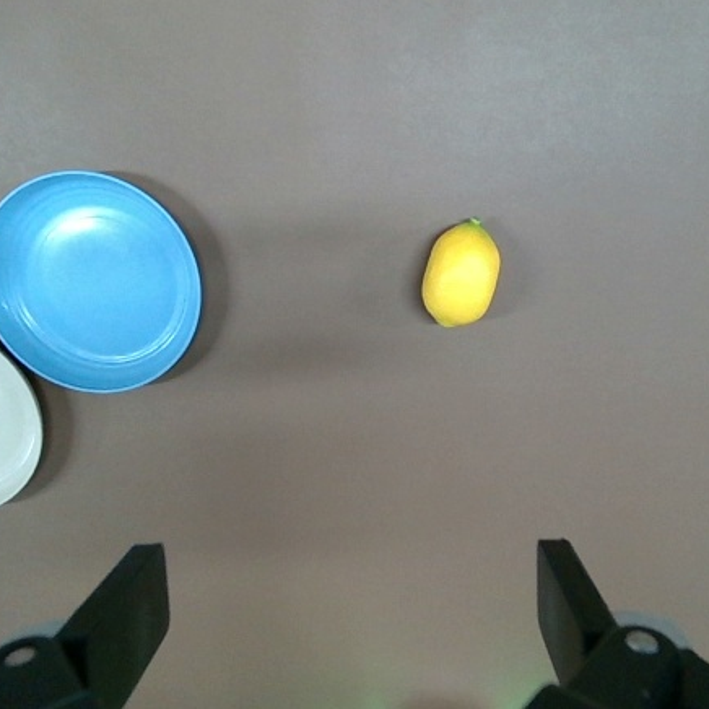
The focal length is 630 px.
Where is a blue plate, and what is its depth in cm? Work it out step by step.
Location: (86, 265)
Endpoints: (6, 198), (172, 365)
Size in the image = sqrt((172 - 6)^2 + (365 - 198)^2) = 235 px
Physical size ≈ 19.8 cm
Distance from the camera = focal length * physical size / size in the image = 630 * 19.8 / 235 = 53.1 cm
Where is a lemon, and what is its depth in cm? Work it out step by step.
Location: (462, 270)
Endpoints: (447, 325), (477, 220)
Size in the image = sqrt((477 - 447)^2 + (325 - 220)^2) = 109 px
Physical size ≈ 8.9 cm
Distance from the camera = focal length * physical size / size in the image = 630 * 8.9 / 109 = 51.4 cm
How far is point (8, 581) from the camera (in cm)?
65.8
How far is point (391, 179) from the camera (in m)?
0.543
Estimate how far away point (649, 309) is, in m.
0.564
